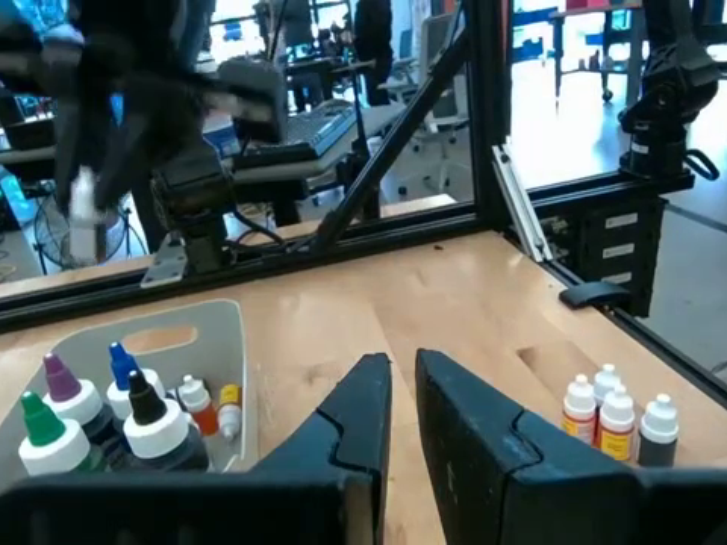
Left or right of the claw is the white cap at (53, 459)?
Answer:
left
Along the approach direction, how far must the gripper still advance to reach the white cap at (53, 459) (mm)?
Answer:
approx. 85 mm
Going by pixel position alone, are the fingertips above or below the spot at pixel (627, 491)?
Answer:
above
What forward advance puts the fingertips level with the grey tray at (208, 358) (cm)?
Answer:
approx. 24.8 cm
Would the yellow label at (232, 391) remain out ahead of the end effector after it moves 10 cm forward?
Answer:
yes
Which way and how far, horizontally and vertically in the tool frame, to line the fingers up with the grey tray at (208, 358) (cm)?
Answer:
12.6 cm to the left, then 13.8 cm down
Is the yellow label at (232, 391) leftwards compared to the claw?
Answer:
yes
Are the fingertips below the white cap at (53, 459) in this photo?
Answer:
no
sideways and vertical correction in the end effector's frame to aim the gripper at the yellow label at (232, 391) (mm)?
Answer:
101 mm to the left, then 150 mm down
